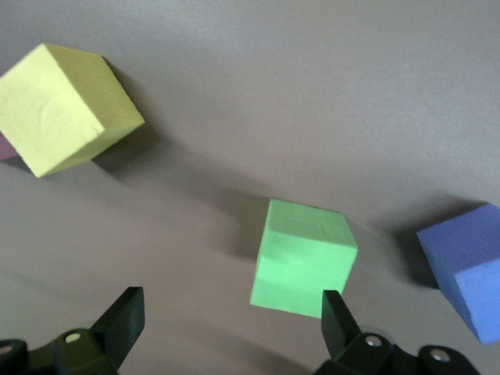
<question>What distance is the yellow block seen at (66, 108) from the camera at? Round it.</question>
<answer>19 centimetres</answer>
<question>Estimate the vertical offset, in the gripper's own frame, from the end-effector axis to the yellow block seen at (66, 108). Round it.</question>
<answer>Up 11 centimetres</answer>
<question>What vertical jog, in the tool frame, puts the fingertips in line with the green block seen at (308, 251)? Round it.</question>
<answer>Up 2 centimetres</answer>
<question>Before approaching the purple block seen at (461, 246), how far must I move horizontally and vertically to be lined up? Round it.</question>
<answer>Right 16 centimetres, up 2 centimetres</answer>
